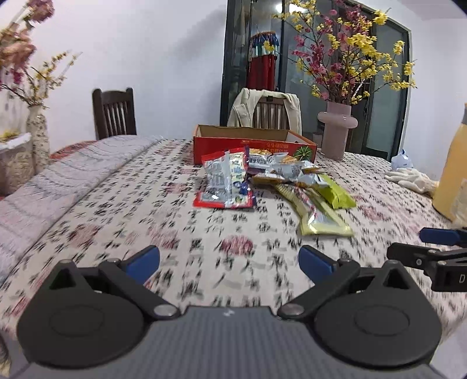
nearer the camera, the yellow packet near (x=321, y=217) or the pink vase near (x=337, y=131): The yellow packet.
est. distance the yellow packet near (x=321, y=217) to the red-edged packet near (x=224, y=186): 16.0 centimeters.
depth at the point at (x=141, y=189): 37.8 centimeters.
